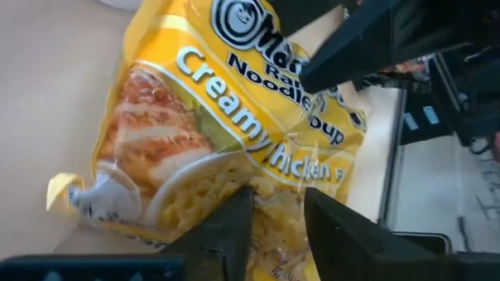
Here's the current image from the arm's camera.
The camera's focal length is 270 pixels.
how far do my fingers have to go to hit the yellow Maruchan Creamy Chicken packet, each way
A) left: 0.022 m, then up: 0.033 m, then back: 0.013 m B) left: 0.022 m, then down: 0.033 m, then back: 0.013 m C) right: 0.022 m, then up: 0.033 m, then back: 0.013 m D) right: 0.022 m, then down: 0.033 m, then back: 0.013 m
A

